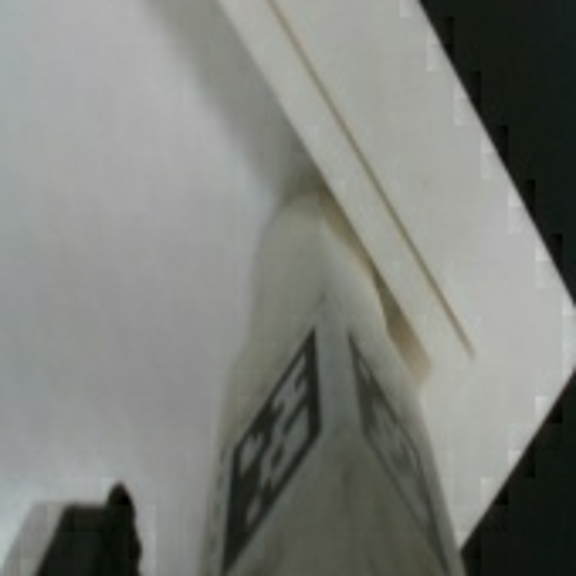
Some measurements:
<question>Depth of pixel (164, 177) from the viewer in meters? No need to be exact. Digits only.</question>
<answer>0.14</answer>
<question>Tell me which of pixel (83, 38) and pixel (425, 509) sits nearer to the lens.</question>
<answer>pixel (425, 509)</answer>
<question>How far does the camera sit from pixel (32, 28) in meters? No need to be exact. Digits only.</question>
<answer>0.13</answer>
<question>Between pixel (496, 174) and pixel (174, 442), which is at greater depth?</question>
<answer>pixel (174, 442)</answer>
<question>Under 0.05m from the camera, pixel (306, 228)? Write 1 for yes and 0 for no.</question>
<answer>0</answer>
